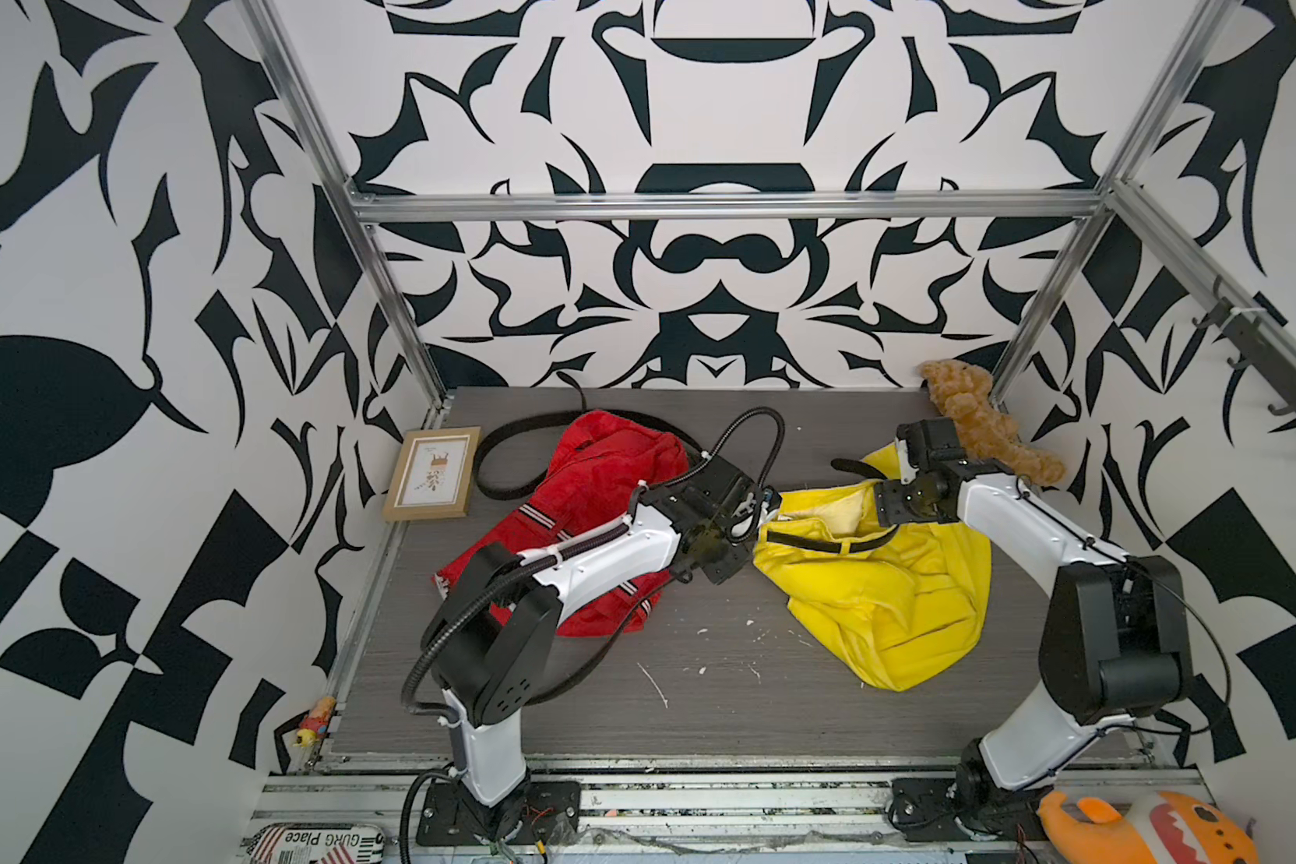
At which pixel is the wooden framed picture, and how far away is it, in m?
(434, 473), 1.080 m
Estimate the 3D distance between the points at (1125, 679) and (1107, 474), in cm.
59.7
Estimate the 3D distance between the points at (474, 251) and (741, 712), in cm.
86.1
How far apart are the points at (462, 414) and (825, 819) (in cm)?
94.9
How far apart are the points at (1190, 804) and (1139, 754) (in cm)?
13.5
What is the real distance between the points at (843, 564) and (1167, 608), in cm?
42.9
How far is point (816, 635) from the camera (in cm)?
89.5
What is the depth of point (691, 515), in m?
0.656
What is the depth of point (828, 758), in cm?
81.0
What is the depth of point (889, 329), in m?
1.155
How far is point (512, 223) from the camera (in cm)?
97.8
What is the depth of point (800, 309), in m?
1.118
